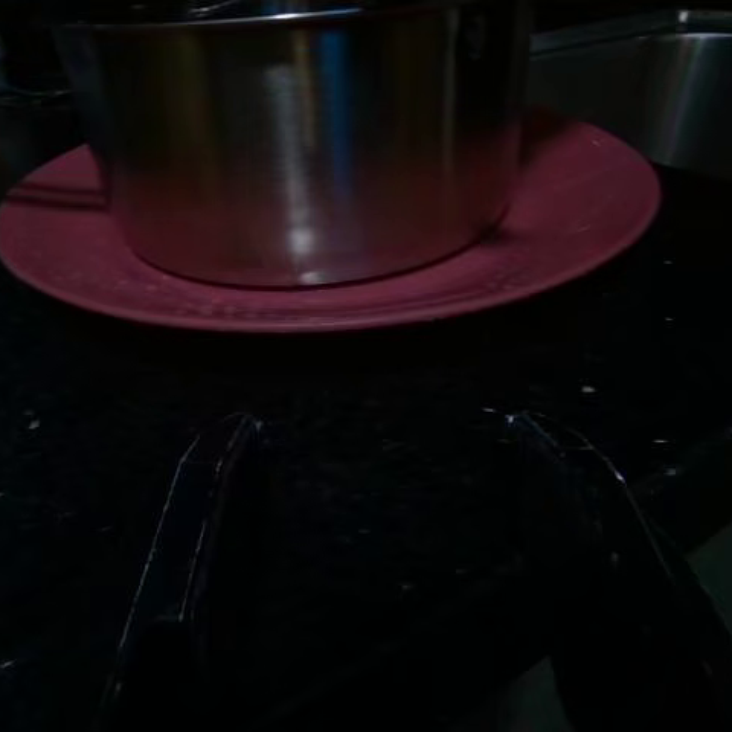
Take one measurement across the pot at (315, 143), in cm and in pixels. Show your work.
Physical span ≈ 12.8 cm
Endpoints: (90, 143), (517, 143)
Span in the image = 517 − 90 = 427 px
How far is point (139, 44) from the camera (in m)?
0.149
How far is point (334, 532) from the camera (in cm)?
10.2
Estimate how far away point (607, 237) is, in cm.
15.6
